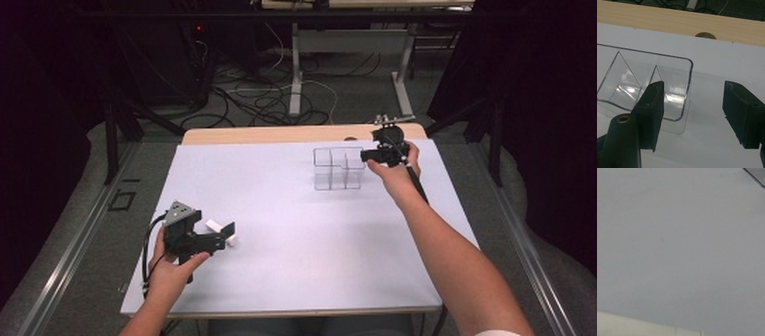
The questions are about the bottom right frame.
1. Say which is more distant from the camera: point (751, 277) or point (608, 200). Reply in plain English.
When point (751, 277) and point (608, 200) are compared by camera distance, the farther is point (608, 200).
2. am i right that point (694, 261) is further from camera than point (747, 206)
Write 1 for yes and 0 for no.
0
3. Which of point (701, 168) or point (662, 247) is the shorter distance from the camera? Reply in plain English.
Of point (701, 168) and point (662, 247), the lower depth value goes to point (662, 247).
4. what is distance of point (720, 310) to the camera
Reply in plain English.
The distance from the camera to point (720, 310) is 20.3 centimeters.
5. What is the Euclidean distance between point (701, 168) and point (751, 277)? Reply in plain English.
The actual distance between point (701, 168) and point (751, 277) is close to 18.2 centimeters.
6. Please give distance of point (694, 261) from point (747, 206). Reply in plain English.
The direct distance between point (694, 261) and point (747, 206) works out to 11.9 centimeters.
